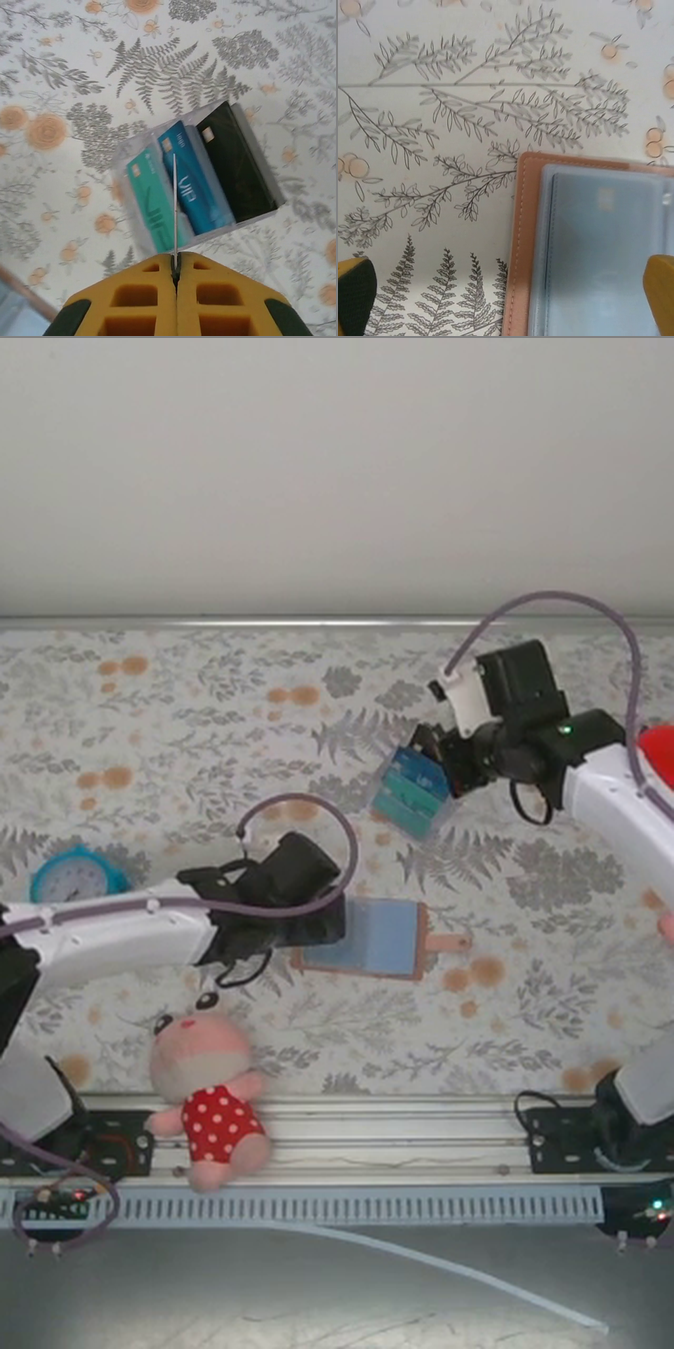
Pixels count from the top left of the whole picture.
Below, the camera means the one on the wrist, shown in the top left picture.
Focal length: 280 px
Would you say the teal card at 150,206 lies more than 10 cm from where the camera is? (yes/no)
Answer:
yes
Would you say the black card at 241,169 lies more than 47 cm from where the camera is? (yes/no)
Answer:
no
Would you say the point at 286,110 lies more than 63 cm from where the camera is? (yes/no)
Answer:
no
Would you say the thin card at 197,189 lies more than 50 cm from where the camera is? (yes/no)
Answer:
no
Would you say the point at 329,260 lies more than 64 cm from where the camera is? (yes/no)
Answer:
no
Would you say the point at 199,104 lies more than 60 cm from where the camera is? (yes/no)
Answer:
no
